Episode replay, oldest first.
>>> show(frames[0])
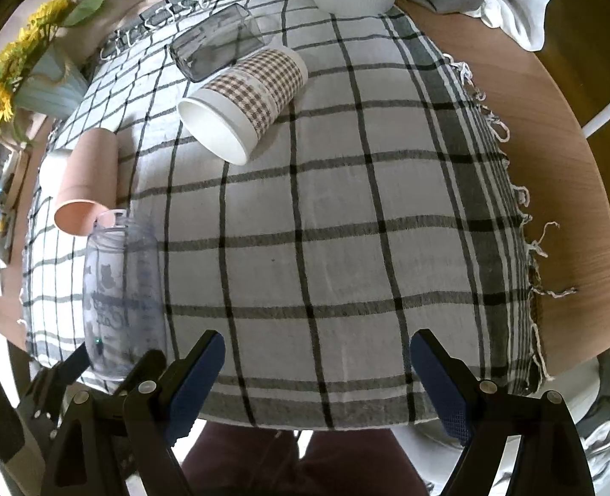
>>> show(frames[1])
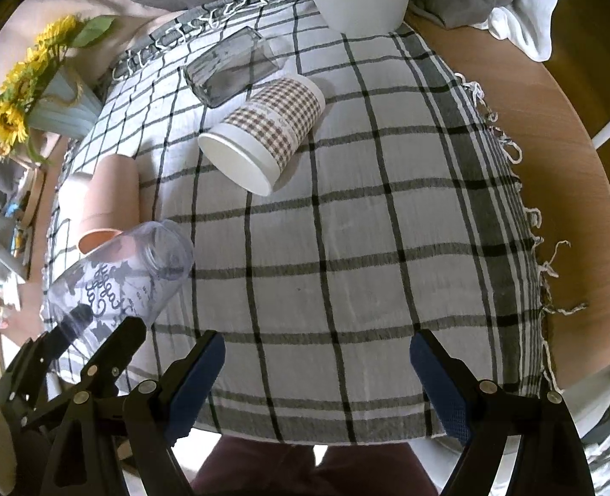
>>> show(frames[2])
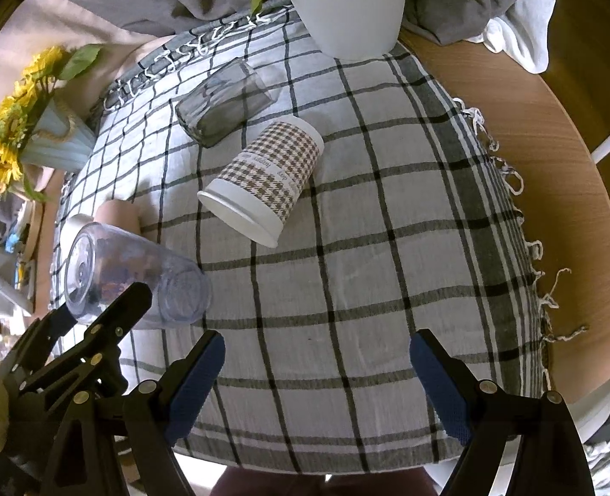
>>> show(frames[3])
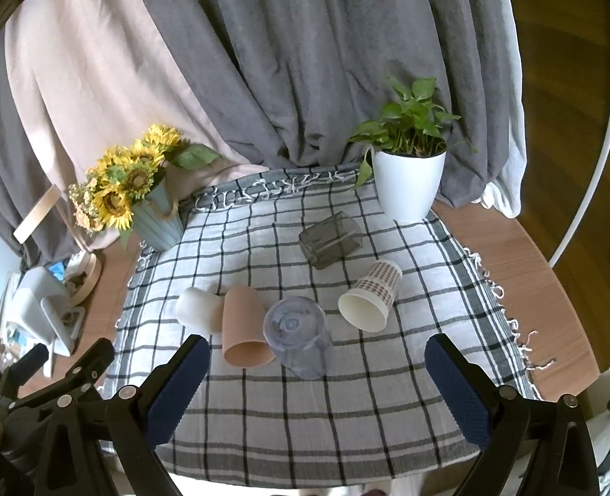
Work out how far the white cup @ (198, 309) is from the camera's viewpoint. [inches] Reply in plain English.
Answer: Somewhere near 14.2 in.
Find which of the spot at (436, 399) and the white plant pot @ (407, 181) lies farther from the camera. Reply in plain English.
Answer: The white plant pot @ (407, 181), by depth.
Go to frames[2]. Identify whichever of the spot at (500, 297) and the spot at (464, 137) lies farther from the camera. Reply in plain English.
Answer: The farther one is the spot at (464, 137).
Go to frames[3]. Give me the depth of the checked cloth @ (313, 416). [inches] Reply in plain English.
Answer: Looks like 11.1 in.
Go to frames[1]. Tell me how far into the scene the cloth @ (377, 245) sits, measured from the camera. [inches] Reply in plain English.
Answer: Estimated at 7.3 in.
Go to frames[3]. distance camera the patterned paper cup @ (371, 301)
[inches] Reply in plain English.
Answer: The patterned paper cup @ (371, 301) sits about 12.2 in away.
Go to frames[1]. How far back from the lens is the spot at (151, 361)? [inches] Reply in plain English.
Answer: 8.3 in from the camera.
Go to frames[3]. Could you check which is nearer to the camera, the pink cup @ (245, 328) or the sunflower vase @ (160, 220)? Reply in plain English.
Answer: The pink cup is nearer the lens.
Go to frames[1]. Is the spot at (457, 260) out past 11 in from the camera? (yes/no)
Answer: No
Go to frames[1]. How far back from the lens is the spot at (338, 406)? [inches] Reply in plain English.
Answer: It's about 6.5 in away.
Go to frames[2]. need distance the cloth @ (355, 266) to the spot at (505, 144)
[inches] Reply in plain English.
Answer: Looks like 7.8 in.
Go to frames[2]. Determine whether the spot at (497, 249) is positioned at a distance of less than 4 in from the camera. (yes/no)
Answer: No
